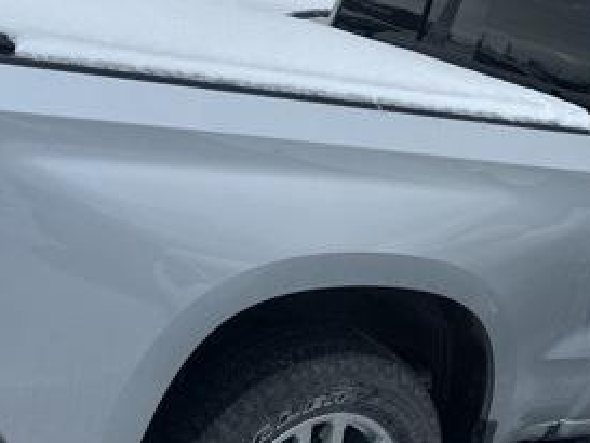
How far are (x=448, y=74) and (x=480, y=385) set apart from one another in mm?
910

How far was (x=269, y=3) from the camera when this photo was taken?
773cm

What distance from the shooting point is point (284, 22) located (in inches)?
145

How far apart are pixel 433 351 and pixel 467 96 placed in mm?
788

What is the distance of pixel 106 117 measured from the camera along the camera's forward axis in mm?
2179

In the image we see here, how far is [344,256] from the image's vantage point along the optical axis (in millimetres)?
2481

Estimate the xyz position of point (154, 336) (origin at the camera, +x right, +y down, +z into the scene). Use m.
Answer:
(-0.30, 0.25, 2.34)

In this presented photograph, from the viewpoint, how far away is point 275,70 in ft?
8.04

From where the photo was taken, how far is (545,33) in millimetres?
3295

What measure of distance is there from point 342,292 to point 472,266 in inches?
13.6

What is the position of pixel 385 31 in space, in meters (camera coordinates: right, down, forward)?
(0.36, -0.75, 4.05)

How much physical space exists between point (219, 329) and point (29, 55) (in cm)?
85

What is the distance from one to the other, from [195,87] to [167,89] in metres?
0.07

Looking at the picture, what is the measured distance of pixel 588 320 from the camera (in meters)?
2.99

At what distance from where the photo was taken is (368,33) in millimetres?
4156

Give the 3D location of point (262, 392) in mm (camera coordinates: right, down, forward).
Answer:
(-73, 408, 2548)

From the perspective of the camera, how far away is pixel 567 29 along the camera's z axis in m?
3.22
